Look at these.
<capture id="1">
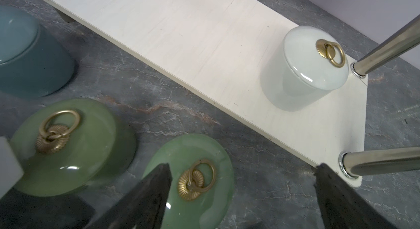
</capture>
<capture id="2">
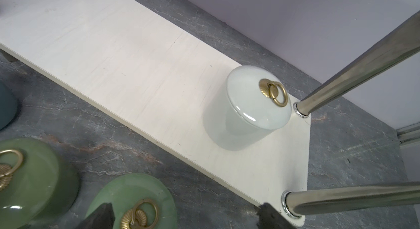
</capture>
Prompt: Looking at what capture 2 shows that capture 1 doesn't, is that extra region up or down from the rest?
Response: up

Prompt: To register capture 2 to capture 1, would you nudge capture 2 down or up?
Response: up

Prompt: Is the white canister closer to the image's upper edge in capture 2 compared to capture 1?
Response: no

